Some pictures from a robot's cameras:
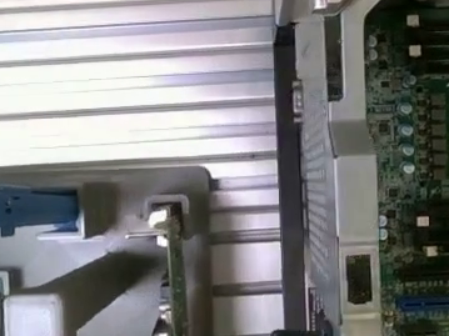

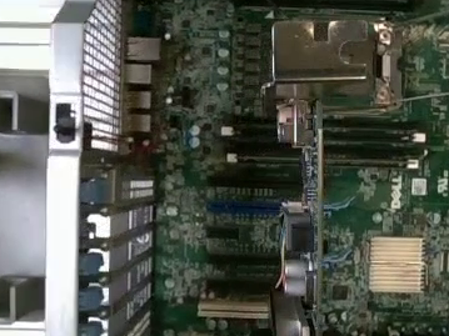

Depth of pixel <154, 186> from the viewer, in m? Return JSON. {"answer_m": 0.393}
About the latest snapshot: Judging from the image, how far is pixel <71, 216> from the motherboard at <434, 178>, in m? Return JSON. {"answer_m": 0.277}
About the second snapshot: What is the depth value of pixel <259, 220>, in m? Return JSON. {"answer_m": 0.392}
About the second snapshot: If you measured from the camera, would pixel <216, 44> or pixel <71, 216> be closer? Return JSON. {"answer": "pixel <71, 216>"}
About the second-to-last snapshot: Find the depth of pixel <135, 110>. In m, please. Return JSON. {"answer_m": 0.376}
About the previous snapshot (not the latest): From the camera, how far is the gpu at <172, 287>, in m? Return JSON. {"answer_m": 0.285}
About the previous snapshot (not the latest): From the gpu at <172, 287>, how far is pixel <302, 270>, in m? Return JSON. {"answer_m": 0.106}
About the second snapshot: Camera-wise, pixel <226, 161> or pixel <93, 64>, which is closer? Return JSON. {"answer": "pixel <93, 64>"}
